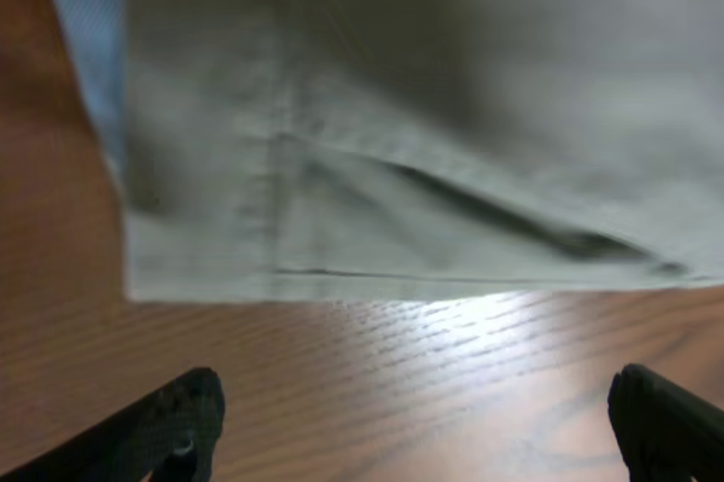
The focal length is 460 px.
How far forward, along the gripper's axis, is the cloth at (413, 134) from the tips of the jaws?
Still 66 mm.
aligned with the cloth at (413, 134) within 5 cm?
yes
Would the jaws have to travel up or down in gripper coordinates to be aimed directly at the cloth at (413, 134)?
Go up.
